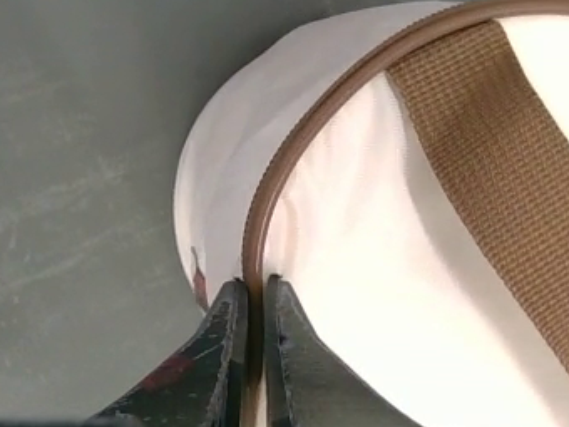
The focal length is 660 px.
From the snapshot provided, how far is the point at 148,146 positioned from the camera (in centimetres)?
30.8

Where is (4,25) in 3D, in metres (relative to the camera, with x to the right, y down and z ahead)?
(-0.123, -0.082, 0.284)

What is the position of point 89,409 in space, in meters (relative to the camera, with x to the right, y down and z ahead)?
(-0.101, 0.101, 0.338)

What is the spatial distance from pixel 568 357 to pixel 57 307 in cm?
24.2

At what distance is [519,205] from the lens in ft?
0.511

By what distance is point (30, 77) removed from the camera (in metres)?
0.291

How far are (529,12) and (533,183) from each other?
0.129ft

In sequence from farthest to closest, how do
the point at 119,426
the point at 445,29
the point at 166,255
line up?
the point at 166,255, the point at 445,29, the point at 119,426

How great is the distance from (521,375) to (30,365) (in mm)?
250

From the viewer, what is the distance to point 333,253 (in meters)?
0.152

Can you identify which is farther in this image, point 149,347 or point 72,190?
point 149,347

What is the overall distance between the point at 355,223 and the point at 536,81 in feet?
0.176

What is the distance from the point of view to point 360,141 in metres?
0.149

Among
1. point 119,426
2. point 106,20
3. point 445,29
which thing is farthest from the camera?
point 106,20

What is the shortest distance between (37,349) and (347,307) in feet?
0.735

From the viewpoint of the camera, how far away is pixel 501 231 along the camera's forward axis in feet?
0.511

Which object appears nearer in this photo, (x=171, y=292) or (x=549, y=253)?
(x=549, y=253)

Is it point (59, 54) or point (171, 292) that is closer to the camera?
point (59, 54)

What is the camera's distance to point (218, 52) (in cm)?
30.1

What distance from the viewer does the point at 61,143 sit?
0.988 feet

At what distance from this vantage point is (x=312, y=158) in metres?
0.147

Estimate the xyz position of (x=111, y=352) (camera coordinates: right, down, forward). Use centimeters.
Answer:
(-8.8, 7.0, 33.2)
